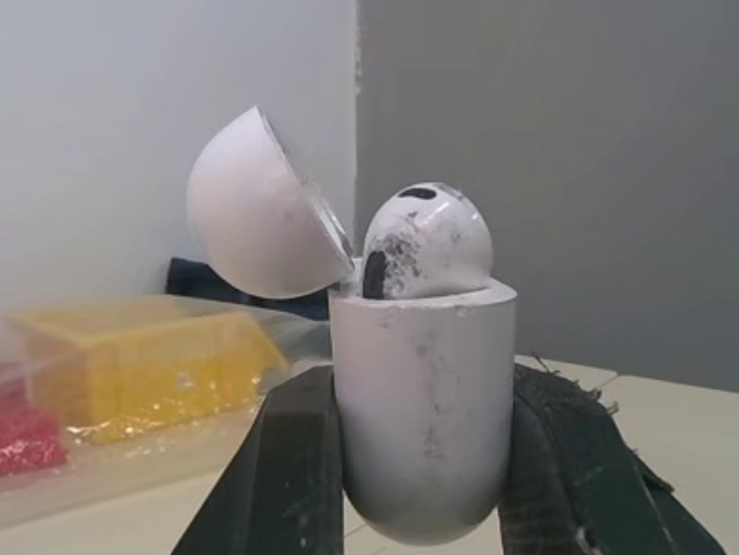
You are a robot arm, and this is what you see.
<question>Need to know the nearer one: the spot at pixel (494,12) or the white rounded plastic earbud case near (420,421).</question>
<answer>The white rounded plastic earbud case near (420,421) sits closer.</answer>
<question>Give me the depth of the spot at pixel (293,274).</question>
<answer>82 mm from the camera.</answer>
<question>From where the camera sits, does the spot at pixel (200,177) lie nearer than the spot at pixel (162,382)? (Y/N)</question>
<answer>Y</answer>
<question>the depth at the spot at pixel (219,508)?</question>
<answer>The spot at pixel (219,508) sits about 67 mm away.</answer>
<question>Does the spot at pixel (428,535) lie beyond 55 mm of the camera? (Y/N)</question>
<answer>Y</answer>
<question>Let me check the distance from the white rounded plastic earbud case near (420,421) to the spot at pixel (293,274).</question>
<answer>Close to 21 mm.</answer>
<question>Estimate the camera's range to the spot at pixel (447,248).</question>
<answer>It's roughly 80 mm from the lens.</answer>
